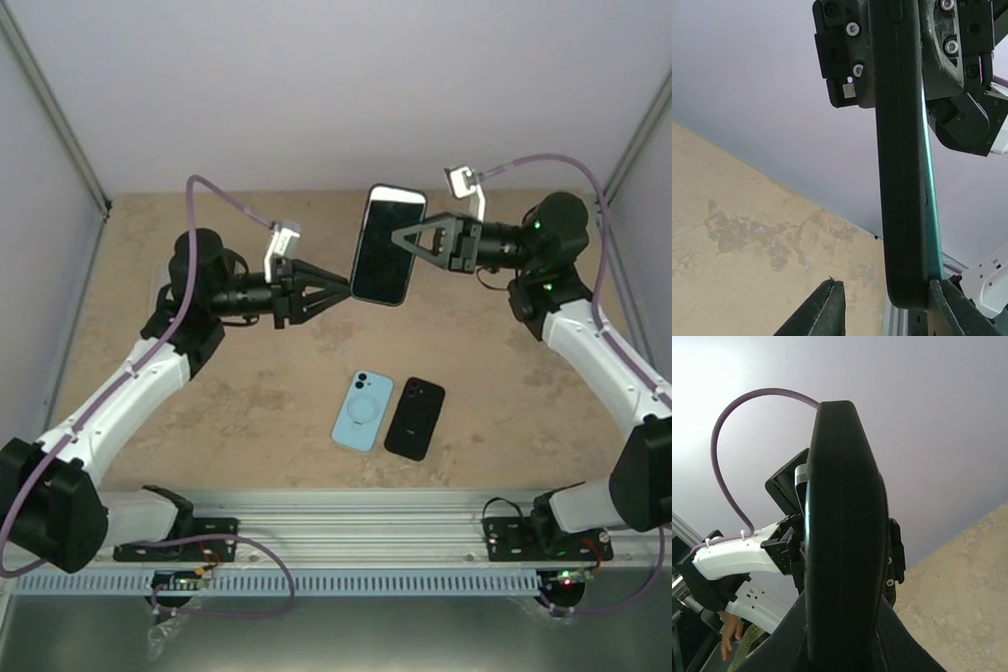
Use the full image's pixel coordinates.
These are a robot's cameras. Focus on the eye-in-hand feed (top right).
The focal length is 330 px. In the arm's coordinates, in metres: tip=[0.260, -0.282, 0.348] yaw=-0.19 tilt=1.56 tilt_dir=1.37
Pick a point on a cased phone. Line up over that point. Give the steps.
Cased phone: pixel (901, 146)
Going straight down, the gripper lands at: (885, 298)
Error right in the image ≈ -0.016 m (measured parallel to the ground, though from here the point appears right of the landing spot)
Error up in the image ≈ 0.017 m
Image right, in the arm's axes = (cos(yaw), sin(yaw)) = (cos(-0.19), sin(-0.19)) = (0.982, -0.189)
Image up, in the arm's axes = (-sin(yaw), cos(yaw)) = (0.189, 0.982)
Move = error right × image right + error up × image up = -0.016 × (0.982, -0.189) + 0.017 × (0.189, 0.982) = (-0.012, 0.020) m
Goal = tip + move = (0.260, -0.282) + (-0.012, 0.020) = (0.248, -0.262) m
Length of the move = √((-0.012)² + 0.020²) = 0.023 m
Lined up before moving (within 0.02 m)? 0.023 ≥ 0.02, so no
